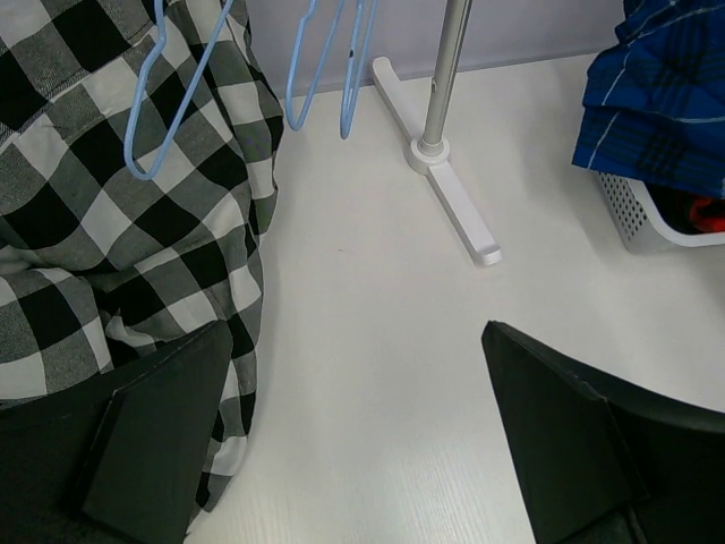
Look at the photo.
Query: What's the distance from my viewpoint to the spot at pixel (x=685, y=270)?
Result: 57.3 cm
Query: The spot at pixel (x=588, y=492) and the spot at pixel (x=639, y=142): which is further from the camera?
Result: The spot at pixel (x=639, y=142)
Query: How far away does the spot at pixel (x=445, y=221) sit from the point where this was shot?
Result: 59.1 cm
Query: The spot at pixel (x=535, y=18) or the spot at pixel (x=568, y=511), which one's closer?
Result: The spot at pixel (x=568, y=511)
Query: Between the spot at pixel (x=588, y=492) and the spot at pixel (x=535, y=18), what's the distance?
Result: 77.9 cm
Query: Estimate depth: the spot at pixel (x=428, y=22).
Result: 64.5 cm
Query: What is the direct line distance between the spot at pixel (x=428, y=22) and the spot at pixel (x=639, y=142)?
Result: 35.0 cm
